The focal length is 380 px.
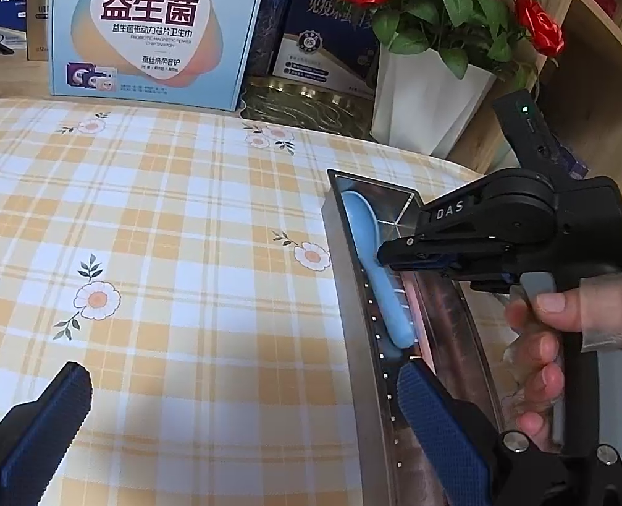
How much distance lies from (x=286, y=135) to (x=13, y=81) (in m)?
0.449

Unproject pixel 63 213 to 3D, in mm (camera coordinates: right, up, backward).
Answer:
(-192, 32, -252)

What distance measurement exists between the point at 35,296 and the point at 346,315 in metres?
0.214

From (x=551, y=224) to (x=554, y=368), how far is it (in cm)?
6.7

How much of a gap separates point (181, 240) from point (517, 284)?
0.233m

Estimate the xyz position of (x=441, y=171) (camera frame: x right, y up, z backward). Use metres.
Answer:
(0.185, 0.111, -0.503)

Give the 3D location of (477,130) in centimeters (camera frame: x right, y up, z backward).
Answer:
(26.1, 18.1, -52.1)

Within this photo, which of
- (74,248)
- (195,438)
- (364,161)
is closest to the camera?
(195,438)

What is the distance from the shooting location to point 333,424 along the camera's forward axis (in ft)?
0.711

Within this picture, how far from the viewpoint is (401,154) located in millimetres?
502

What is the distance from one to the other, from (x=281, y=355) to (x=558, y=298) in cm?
16.8

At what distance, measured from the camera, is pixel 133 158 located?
0.325 m

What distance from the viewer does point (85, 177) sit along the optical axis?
0.287 m

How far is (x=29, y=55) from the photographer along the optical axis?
0.469m

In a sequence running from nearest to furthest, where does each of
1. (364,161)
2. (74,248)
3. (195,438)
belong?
(195,438)
(74,248)
(364,161)

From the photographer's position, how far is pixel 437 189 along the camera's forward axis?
1.551 ft

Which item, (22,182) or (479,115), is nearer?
(22,182)

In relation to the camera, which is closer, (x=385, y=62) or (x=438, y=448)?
(x=438, y=448)

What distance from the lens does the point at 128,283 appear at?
0.766 ft

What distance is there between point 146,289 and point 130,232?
0.182 feet

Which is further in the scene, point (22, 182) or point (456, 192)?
point (22, 182)

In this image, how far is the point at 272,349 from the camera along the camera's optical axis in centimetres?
24.0

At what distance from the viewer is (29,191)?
25.3cm
